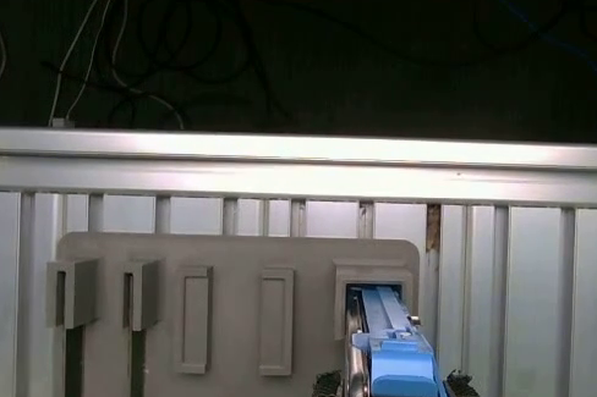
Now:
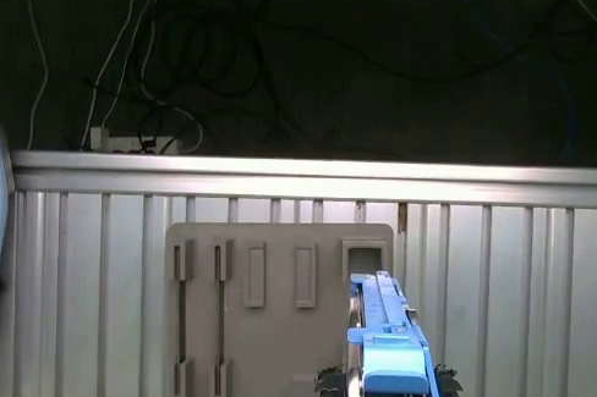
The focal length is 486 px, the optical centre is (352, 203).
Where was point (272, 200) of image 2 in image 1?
[225, 200]
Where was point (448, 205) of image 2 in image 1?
[505, 208]
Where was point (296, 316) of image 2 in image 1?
[260, 388]
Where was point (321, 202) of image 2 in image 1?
[303, 202]
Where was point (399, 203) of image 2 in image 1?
[428, 204]
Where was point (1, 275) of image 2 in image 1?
out of view
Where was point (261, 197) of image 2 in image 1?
[207, 195]
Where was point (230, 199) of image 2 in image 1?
[158, 198]
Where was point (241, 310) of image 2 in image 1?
[171, 378]
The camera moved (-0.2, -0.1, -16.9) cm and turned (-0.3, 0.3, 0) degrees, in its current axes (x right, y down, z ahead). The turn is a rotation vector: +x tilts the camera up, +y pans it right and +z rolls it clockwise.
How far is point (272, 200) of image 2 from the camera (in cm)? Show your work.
In image 1: (225, 200)
Lens distortion: small
Corrected for the turn = (225, 200) rotated by (0.3, -0.3, 0) degrees = (222, 197)
Parallax in x = 222 - 272 = -50 px
Pixels from centre = 222 - 352 = -130 px
Depth = (focal length * move right - pixels from centre * move ahead) / parallax = (486 * (-0.2) - (-130) * (-16.9)) / (-50) = (-97.2 - 2197) / (-50) = -2294.2 / (-50) = 45.9 cm
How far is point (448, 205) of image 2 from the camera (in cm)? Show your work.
In image 1: (505, 208)
Lens distortion: small
Corrected for the turn = (505, 208) rotated by (0.3, -0.3, 0) degrees = (502, 205)
Parallax in x = 502 - 448 = 54 px
Pixels from centre = 502 - 352 = 150 px
Depth = (focal length * move right - pixels from centre * move ahead) / parallax = (486 * (-0.2) - 150 * (-16.9)) / 54 = (-97.2 - (-2535)) / 54 = 2437.8 / 54 = 45.1 cm
